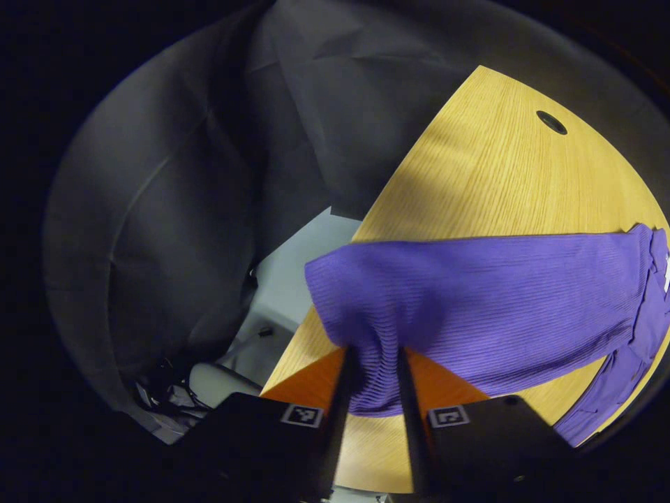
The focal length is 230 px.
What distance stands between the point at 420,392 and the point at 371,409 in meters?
0.07

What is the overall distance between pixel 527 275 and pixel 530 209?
7.2 cm

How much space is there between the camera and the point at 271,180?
0.67 metres

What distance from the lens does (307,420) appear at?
0.186ft

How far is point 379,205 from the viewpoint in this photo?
0.17m

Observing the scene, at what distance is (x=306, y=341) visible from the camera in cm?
15.4

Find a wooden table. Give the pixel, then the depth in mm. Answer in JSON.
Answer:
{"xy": [499, 175], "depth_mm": 153}

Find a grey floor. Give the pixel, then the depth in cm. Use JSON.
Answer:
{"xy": [290, 272], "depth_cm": 109.4}

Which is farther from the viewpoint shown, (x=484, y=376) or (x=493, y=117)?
(x=493, y=117)

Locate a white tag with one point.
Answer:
(668,273)

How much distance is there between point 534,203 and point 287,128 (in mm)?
610

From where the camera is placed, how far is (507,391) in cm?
10.0

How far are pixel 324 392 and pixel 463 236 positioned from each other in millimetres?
150

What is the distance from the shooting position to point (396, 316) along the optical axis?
0.445 feet

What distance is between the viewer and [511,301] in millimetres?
125

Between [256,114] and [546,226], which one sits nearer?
[546,226]

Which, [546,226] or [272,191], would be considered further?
[272,191]

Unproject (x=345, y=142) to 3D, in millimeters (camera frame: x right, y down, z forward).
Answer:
(15, -312, 506)

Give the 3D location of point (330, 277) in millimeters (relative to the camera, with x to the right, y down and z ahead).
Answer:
(-3, 20, 149)

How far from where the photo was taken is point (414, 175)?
0.17 meters
